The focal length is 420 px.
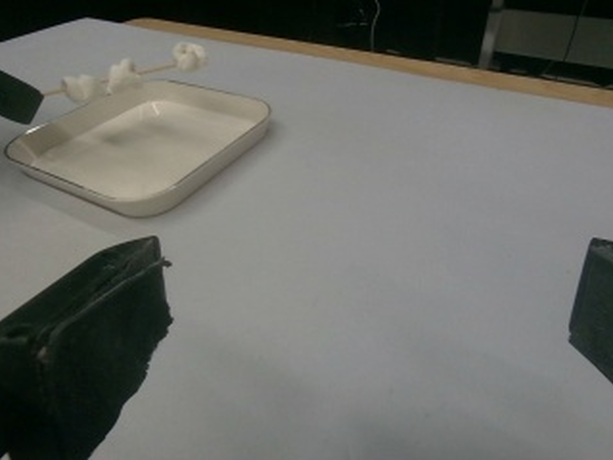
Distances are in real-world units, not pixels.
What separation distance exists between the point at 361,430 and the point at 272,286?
0.083m

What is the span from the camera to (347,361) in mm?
178

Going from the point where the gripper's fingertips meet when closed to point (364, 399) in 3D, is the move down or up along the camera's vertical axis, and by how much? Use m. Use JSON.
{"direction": "down", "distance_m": 0.061}

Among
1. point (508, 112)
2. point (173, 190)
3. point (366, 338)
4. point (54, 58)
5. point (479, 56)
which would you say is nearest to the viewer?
point (366, 338)

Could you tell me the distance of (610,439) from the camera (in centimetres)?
14.6

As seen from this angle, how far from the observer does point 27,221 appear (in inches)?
10.40

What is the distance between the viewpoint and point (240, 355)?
0.601 feet

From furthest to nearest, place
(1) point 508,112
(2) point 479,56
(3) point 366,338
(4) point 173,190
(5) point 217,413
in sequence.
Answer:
(2) point 479,56
(1) point 508,112
(4) point 173,190
(3) point 366,338
(5) point 217,413

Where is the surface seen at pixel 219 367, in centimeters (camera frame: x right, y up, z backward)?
(-3.7, -5.9, -18.0)

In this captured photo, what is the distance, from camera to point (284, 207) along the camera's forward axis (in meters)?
0.261

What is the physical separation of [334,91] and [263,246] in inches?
8.68

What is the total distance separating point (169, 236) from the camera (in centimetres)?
24.7

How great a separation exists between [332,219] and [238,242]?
5.7 cm

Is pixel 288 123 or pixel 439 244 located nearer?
pixel 439 244

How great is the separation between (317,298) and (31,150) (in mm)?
253

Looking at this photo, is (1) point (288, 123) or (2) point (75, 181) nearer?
(2) point (75, 181)

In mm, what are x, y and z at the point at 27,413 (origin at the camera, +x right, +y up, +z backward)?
(-38, -25, -58)

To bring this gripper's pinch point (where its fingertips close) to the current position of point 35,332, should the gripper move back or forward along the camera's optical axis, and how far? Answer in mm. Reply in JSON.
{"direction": "back", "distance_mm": 56}

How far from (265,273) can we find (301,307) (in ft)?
0.101

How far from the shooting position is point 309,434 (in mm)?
156

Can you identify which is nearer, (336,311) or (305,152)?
(336,311)

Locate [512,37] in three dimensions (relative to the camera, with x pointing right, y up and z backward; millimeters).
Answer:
(774, 723, -1520)

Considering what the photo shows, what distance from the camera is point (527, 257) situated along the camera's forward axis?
0.715ft

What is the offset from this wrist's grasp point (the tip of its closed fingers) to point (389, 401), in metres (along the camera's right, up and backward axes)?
(0.019, -0.061, -0.051)

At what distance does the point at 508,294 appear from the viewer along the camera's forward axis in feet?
0.657

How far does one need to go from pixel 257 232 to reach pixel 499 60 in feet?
5.832

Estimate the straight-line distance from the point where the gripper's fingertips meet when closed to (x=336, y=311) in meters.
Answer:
0.092
